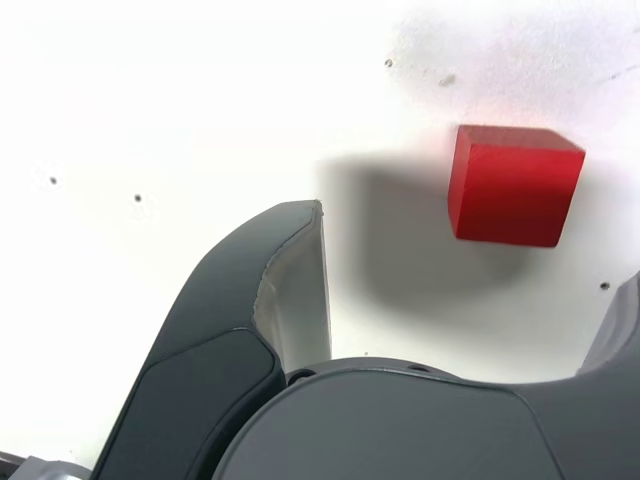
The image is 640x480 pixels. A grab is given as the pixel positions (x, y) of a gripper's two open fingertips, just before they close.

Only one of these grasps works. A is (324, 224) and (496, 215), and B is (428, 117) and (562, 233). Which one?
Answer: B

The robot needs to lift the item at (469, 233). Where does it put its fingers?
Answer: [[408, 158], [609, 164]]

